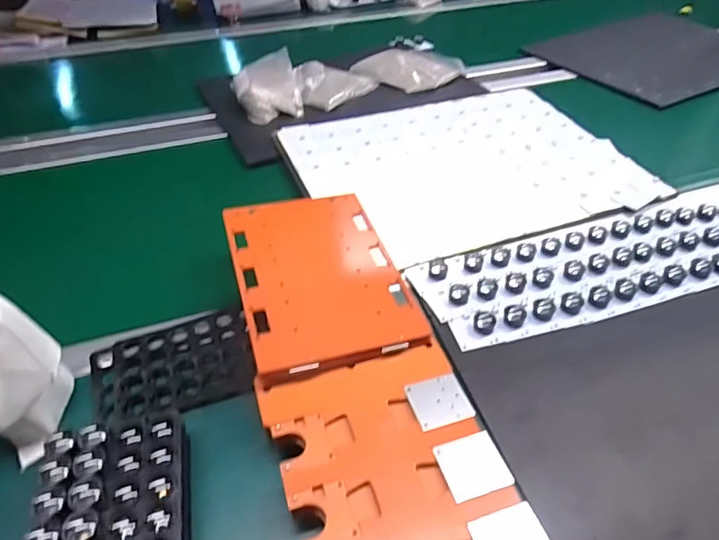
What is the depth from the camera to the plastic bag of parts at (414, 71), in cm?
99.1
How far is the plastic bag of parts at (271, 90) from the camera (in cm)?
91.5
